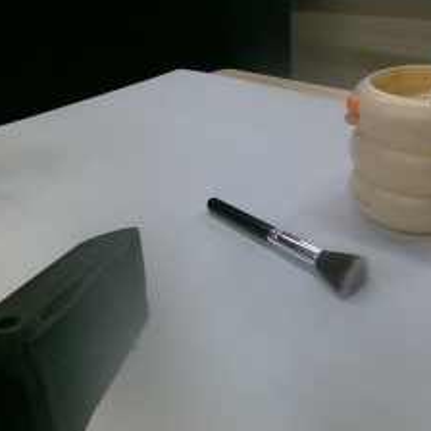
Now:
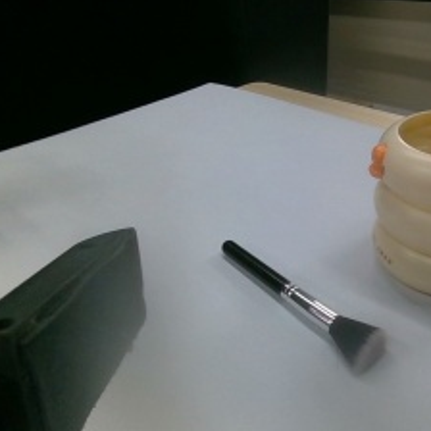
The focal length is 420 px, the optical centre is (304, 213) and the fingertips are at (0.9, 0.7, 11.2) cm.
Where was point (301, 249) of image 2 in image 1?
[283, 202]
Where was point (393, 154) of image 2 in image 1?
[366, 101]
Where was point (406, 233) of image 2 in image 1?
[381, 175]
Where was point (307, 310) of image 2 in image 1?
[293, 250]
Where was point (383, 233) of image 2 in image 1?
[360, 179]
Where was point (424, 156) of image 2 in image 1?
[394, 99]
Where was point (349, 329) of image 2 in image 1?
[333, 261]
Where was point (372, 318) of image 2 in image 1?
[354, 252]
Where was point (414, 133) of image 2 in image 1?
[384, 87]
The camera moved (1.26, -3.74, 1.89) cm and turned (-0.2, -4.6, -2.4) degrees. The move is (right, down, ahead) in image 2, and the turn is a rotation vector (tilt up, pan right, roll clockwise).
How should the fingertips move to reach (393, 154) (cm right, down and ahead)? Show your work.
Same point in image 1: (366, 101)
Lens distortion: small
Corrected for the turn = (366, 101) rotated by (0.2, 4.6, 2.4) degrees = (406, 101)
Shift in y = 101 - 154 = -53 px
Pixels from centre = 101 - 213 = -112 px
Depth = (focal length * move down - pixels from centre * move ahead) / shift = (420 * (-3.74) - (-112) * 1.89) / (-53) = (-1570.8 - (-211.68)) / (-53) = -1359.12 / (-53) = 25.6 cm
Right of the camera = (x - centre x) * depth / focal length = (393 - 304) * 25.6 / 420 = 5.4 cm
Down from the camera = (y - centre y) * depth / focal length = (154 - 213) * 25.6 / 420 = -3.6 cm
From the fingertips = (right, down, depth) - fingertips = (5.4, -3.6, 25.6) - (0.9, 0.7, 11.2) = (4.5, -4.3, 14.4) cm
Is that point where the fingertips would close? no
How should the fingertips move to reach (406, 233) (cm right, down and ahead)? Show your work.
Same point in image 1: (381, 175)
Lens distortion: small
Corrected for the turn = (381, 175) rotated by (0.2, 4.6, 2.4) degrees = (418, 177)
Shift in y = 177 - 233 = -56 px
Pixels from centre = 177 - 213 = -36 px
Depth = (focal length * move down - pixels from centre * move ahead) / shift = (420 * (-3.74) - (-36) * 1.89) / (-56) = (-1570.8 - (-68.04)) / (-56) = -1502.76 / (-56) = 26.8 cm
Right of the camera = (x - centre x) * depth / focal length = (406 - 304) * 26.8 / 420 = 6.5 cm
Down from the camera = (y - centre y) * depth / focal length = (233 - 213) * 26.8 / 420 = 1.3 cm
From the fingertips = (right, down, depth) - fingertips = (6.5, 1.3, 26.8) - (0.9, 0.7, 11.2) = (5.6, 0.6, 15.6) cm
Is that point where the fingertips would close? no
